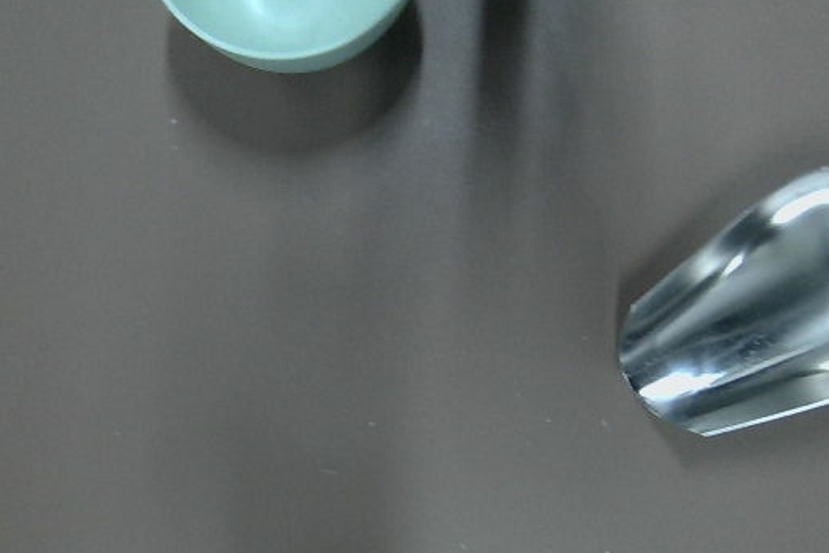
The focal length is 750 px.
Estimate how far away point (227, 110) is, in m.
0.39
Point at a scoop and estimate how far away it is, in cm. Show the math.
Location: (765, 329)
Edges: (740, 217), (796, 413)
Span in pixels = √((796 - 740)² + (413 - 217)²) = 204 px
True span ≈ 9.2 cm
Depth = focal length × true span / span in pixels = 750 × 9.2 / 204 = 33.8 cm
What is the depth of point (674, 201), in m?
0.37
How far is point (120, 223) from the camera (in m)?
0.39
